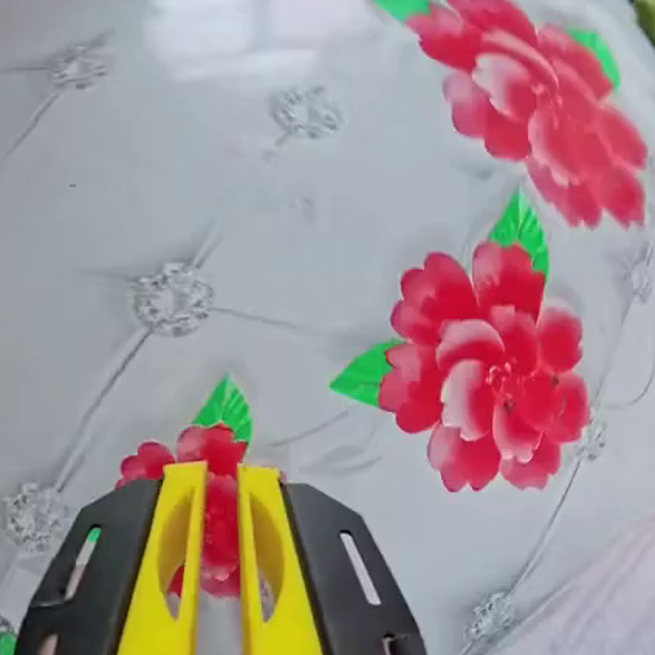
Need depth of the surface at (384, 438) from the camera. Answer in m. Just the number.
0.184
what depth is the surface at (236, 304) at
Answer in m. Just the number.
0.177
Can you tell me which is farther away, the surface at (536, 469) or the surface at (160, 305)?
surface at (536, 469)
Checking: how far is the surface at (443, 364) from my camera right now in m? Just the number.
0.198
